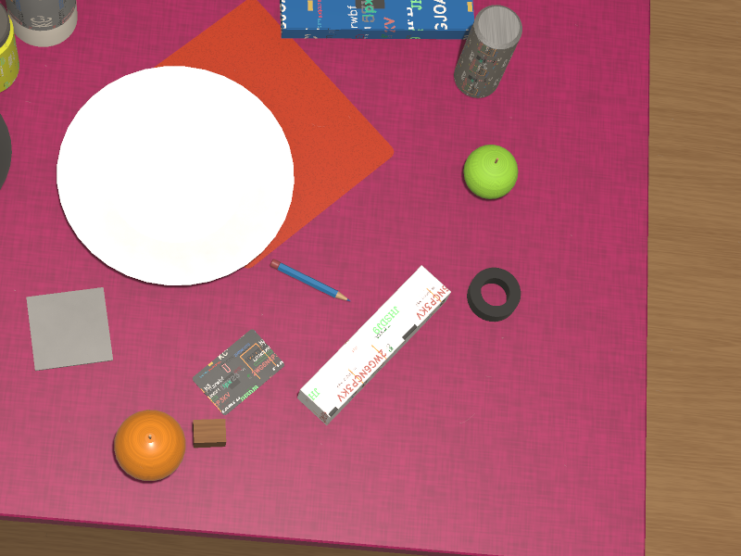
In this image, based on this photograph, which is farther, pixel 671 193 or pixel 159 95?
pixel 671 193

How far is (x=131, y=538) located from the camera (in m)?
2.428

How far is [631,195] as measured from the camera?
6.210 ft

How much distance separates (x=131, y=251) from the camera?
178.4 centimetres

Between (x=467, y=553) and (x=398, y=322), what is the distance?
253 mm

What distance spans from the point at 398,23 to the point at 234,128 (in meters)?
0.226

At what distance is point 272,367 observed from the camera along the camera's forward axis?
1775mm

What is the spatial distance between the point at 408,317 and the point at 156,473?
31.5cm

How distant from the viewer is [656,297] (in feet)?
8.698

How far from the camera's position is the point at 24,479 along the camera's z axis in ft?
5.597

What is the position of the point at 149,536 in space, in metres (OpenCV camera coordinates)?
(-0.323, 0.377, 2.433)

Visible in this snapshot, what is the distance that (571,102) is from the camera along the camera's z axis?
1920 millimetres

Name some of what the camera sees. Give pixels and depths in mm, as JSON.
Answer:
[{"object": "card", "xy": [238, 372], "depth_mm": 1769}]

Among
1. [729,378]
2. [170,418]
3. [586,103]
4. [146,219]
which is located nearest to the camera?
[170,418]

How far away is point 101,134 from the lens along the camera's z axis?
1.823 metres

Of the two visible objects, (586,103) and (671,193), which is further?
(671,193)

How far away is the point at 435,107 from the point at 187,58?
287mm

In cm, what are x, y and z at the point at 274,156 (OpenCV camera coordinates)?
(-10.6, -13.4, 183.5)
